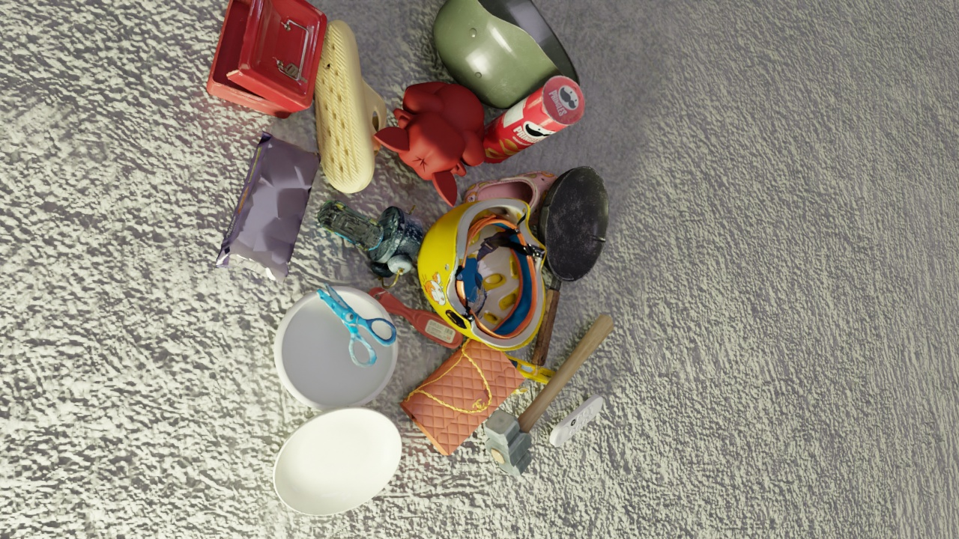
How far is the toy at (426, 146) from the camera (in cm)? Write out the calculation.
Edges: (470, 90), (414, 171)
Real size ≈ 15.1 cm
Size in the image = √((470 − 414)² + (171 − 90)²) = 98 px
Focal length ≈ 690 px
Distance from the camera = focal length × real size / size in the image = 690 × 15.1 / 98 = 106.3 cm
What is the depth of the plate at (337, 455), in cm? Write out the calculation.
Edges: (275, 461), (399, 461)
Real size ≈ 17.4 cm
Size in the image = 399 − 275 = 124 px
Distance from the camera = focal length × real size / size in the image = 690 × 17.4 / 124 = 96.8 cm
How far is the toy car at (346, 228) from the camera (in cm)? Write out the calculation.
Edges: (320, 207), (380, 242)
Real size ≈ 10.3 cm
Size in the image = √((380 − 320)² + (242 − 207)²) = 69 px
Distance from the camera = focal length × real size / size in the image = 690 × 10.3 / 69 = 103.0 cm
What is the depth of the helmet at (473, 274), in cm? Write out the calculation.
Edges: (496, 198), (497, 350)
Real size ≈ 23.6 cm
Size in the image = √((497 − 496)² + (350 − 198)²) = 152 px
Distance from the camera = focal length × real size / size in the image = 690 × 23.6 / 152 = 107.1 cm
